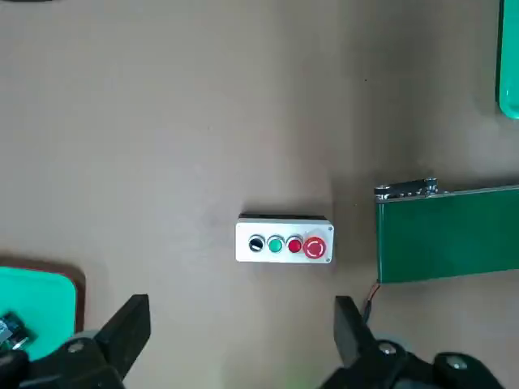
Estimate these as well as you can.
1 inch wide hole, the red button @ (314, 247) pass or not
Answer in JSON.
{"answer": false}
Estimate depth: the control box @ (268, 238). Answer in inches. Answer in JSON.
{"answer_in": 21.5}
